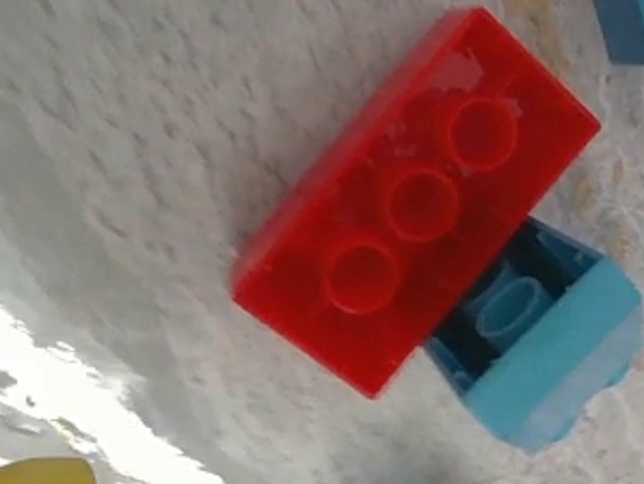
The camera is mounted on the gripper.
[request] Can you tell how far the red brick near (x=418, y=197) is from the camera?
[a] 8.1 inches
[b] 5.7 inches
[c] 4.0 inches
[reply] b
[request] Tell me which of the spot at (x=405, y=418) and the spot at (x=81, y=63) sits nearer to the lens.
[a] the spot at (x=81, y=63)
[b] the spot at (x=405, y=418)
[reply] a
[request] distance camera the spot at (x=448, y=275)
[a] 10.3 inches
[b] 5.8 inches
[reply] b
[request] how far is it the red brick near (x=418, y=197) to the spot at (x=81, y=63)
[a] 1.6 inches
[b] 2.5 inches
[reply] b
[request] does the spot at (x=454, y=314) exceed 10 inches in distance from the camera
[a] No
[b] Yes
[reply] a
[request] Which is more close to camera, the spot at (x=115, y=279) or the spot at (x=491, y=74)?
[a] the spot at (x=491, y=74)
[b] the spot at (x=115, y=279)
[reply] a
